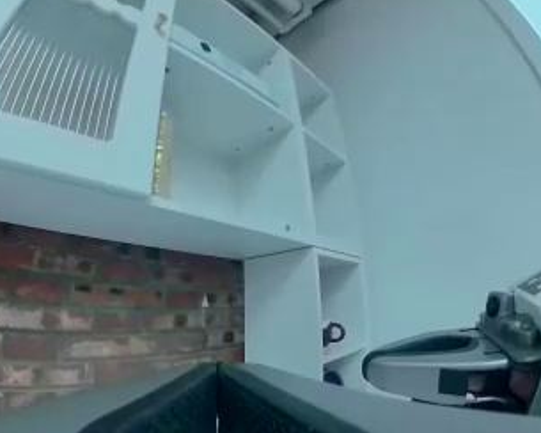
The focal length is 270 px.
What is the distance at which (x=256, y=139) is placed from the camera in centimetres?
79.2

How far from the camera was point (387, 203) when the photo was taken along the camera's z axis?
3.272 ft

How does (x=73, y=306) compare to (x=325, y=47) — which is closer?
(x=73, y=306)

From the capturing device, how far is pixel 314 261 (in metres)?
0.642

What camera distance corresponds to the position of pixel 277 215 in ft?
2.379

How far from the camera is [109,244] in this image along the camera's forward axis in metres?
0.576

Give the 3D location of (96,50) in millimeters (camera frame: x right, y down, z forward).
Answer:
(-255, -264, 324)

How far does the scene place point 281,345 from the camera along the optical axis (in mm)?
642

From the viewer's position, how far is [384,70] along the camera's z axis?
1.137 meters

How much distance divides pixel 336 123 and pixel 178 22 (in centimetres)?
67.1

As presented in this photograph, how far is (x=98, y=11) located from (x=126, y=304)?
62.7 centimetres

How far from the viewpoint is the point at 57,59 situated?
274 mm

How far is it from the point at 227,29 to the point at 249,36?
0.248 feet

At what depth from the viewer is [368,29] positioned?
1.237 metres

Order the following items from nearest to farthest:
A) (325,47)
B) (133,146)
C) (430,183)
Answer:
(133,146), (430,183), (325,47)

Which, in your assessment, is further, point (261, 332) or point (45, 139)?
point (261, 332)

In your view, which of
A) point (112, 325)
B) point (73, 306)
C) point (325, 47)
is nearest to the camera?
point (73, 306)

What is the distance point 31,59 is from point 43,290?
45.4 centimetres

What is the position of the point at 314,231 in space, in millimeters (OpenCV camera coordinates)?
(110, 37, 673)

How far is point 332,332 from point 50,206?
0.734 meters

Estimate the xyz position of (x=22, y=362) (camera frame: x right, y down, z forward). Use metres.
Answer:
(-0.492, 0.302, 0.355)

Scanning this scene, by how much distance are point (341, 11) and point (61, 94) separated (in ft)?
5.443

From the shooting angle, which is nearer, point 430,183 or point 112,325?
point 112,325
